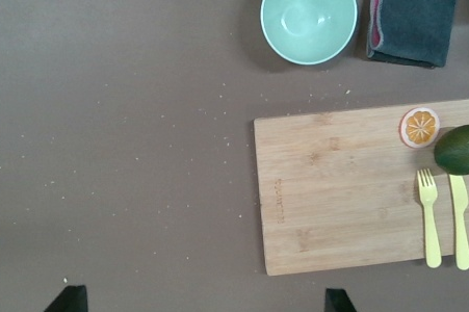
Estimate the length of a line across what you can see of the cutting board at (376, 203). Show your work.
Physical span ≈ 23.7 cm
Opposite edges: (367, 109), (382, 262)
Span in pixels = √((382 − 367)² + (262 − 109)²) = 154 px
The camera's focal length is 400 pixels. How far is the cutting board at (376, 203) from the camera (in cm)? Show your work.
Distance = focal length × physical span ÷ span in pixels = 400 × 23.7 ÷ 154 = 61.6 cm
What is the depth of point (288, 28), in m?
0.54
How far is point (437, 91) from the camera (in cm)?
57.8
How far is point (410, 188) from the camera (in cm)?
59.1
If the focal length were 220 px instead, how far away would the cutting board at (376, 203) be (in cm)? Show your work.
Distance = focal length × physical span ÷ span in pixels = 220 × 23.7 ÷ 154 = 33.9 cm
